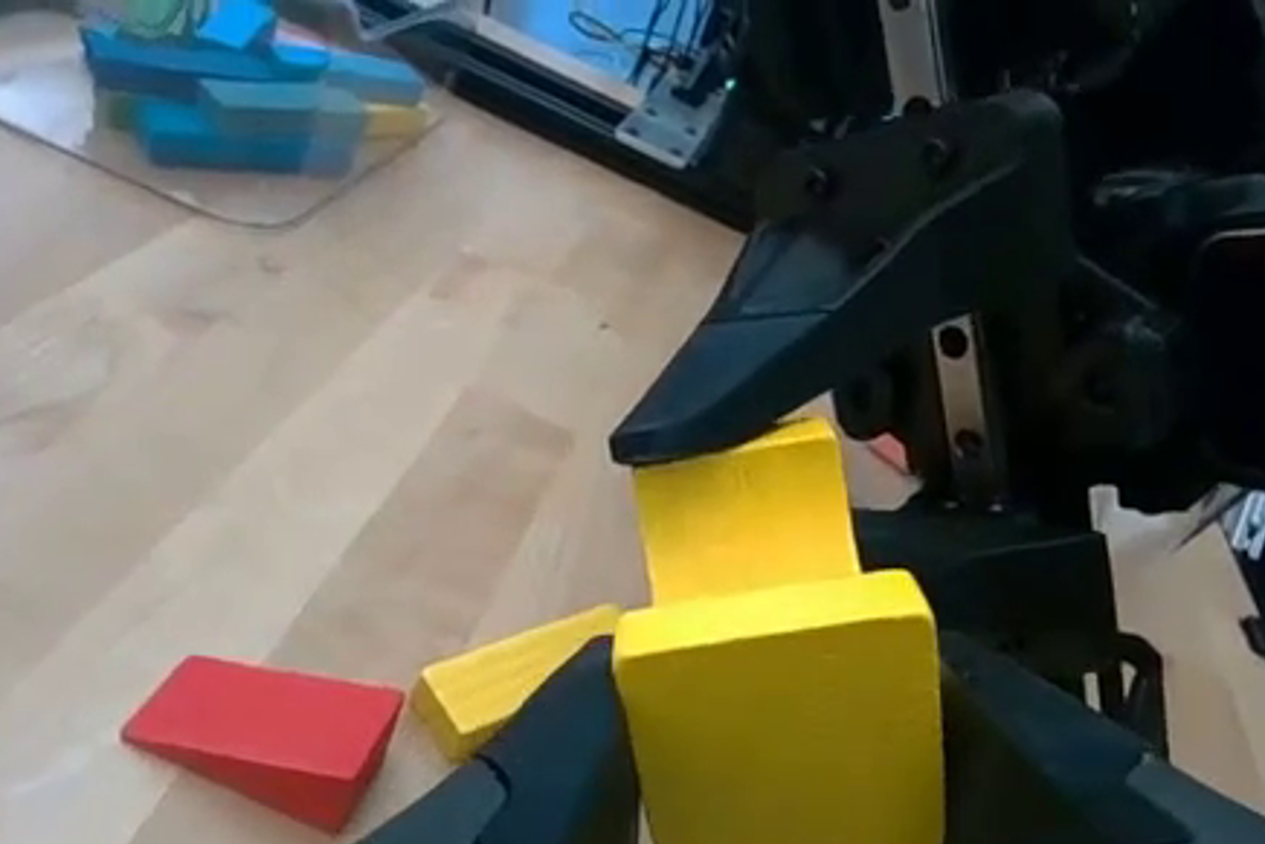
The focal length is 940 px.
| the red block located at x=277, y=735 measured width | 3.1cm |
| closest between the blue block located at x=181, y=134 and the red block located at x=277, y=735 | the red block |
